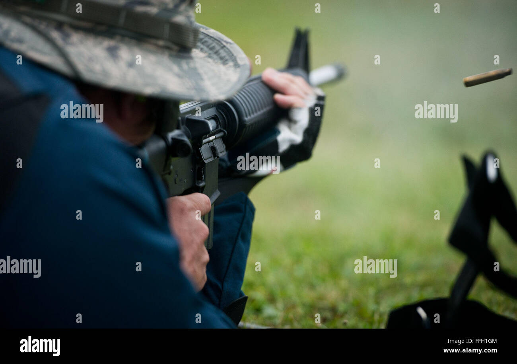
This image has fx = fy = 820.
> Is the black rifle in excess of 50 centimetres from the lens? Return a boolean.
True
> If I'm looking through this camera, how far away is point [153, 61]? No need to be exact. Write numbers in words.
Eighty-one centimetres.
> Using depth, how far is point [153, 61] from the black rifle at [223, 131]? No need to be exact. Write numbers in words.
Thirty-two centimetres.
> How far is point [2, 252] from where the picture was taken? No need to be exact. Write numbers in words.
Seventy-two centimetres.
